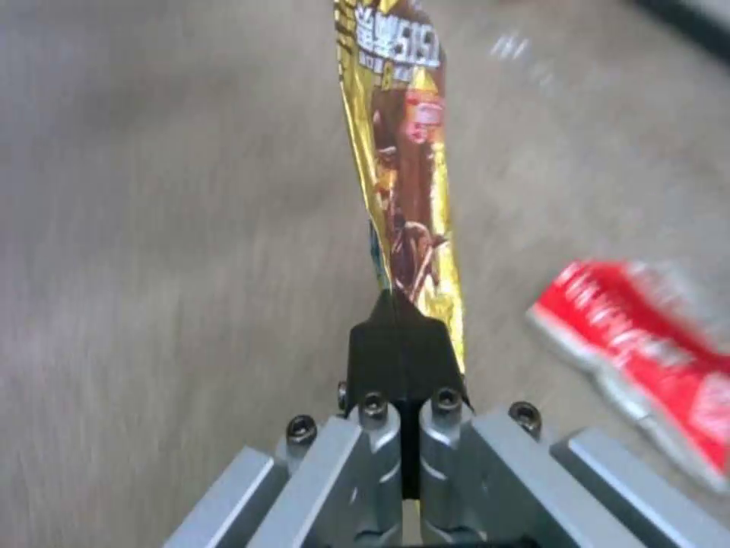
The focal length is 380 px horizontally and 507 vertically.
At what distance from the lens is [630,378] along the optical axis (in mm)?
302

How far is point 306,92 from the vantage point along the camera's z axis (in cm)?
50.4

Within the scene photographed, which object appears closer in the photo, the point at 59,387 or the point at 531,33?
the point at 59,387

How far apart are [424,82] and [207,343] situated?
0.23 m

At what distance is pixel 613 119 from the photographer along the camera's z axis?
608 mm

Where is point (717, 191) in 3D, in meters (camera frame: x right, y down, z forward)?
(0.520, -0.086, 0.545)

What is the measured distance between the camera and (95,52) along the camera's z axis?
474 mm

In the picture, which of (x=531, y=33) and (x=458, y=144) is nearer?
(x=458, y=144)

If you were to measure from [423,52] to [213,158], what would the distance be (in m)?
0.33

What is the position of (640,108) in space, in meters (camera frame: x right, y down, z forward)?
(0.484, -0.211, 0.648)

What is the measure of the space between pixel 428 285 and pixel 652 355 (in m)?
0.26

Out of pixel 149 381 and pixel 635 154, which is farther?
pixel 635 154

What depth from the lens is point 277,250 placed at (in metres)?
0.36

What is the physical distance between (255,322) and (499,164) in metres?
0.35

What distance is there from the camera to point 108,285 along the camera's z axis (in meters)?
0.31

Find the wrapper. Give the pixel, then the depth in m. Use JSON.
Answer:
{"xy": [404, 175], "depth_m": 0.144}

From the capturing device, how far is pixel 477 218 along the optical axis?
0.43m

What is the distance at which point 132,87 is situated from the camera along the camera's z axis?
0.45 meters
